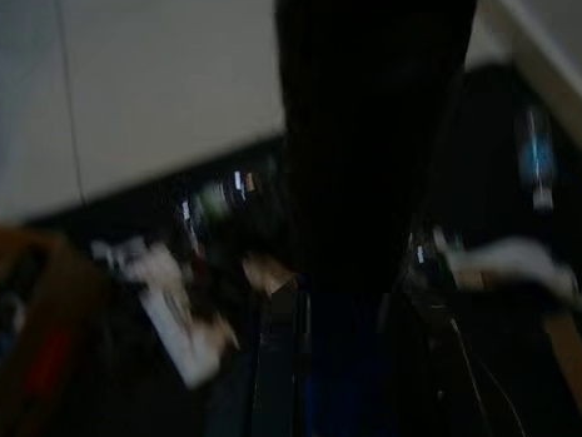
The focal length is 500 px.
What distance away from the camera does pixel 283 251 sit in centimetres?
75.6

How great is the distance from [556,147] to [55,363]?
2.903ft

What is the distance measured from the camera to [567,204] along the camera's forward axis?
79.8 cm

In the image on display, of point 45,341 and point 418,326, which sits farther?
point 45,341

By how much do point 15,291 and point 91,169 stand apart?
323 millimetres

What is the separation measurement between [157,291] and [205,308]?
0.112m

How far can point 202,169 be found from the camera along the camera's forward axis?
956mm

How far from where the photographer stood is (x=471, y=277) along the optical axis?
28.35 inches

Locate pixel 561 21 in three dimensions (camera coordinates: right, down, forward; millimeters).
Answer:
(447, -325, 812)

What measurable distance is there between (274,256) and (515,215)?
397mm

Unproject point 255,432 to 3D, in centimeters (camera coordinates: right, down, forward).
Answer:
(-0.5, 2.8, 6.4)

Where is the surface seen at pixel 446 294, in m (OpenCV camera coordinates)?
(0.239, 0.118, 0.757)

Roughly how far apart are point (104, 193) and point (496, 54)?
2.690 ft

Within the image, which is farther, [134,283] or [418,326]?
[134,283]

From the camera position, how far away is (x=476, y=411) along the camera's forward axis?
0.221 ft

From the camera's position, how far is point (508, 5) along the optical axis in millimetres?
930

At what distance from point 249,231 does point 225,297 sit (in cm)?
11.1

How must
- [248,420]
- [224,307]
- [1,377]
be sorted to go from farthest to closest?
[224,307] → [1,377] → [248,420]

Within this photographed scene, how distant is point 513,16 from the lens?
92.6cm

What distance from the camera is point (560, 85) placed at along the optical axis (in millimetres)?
850

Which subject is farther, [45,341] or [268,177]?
[268,177]

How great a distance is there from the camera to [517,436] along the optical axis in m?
0.065

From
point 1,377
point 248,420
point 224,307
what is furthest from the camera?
point 224,307
